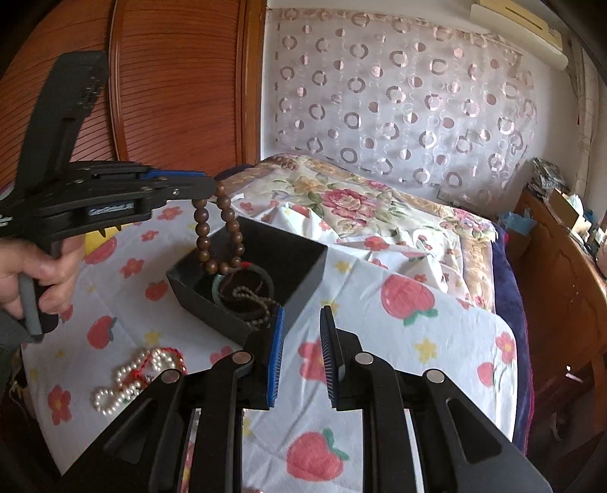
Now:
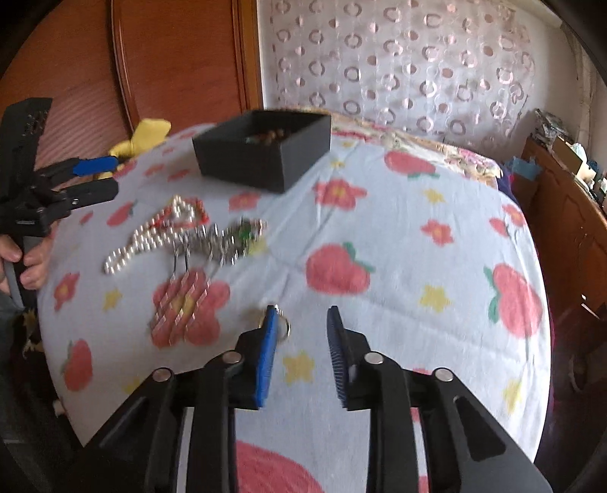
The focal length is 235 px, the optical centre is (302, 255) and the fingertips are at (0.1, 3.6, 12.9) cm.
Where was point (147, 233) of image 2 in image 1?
[132, 385]
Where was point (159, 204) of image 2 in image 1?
[138, 338]
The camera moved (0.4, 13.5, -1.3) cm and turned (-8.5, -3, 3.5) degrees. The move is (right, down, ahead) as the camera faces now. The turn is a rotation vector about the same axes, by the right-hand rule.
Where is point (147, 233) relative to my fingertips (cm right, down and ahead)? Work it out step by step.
Match in image 1: (132, 385)
Lens distortion: too large to triangulate
Depth ≈ 19.4 cm
Right of the camera ≈ -15.3 cm
Down from the camera ≈ -2.2 cm
From the fingertips = (right, down, depth) - fingertips = (-15.3, -2.2, 19.4) - (0.1, 3.6, 12.9) = (-15.4, -5.8, 6.5) cm
Between the fingers? no
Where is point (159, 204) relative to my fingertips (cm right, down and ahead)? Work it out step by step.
Match in image 1: (138, 338)
Lens distortion: too large to triangulate
Depth ≈ 24.3 cm
Right of the camera ≈ -17.5 cm
Down from the camera ≈ -6.2 cm
From the fingertips = (right, down, depth) - fingertips = (-17.5, -6.2, 24.3) - (0.1, 3.6, 12.9) = (-17.6, -9.8, 11.4) cm
Between the fingers? no
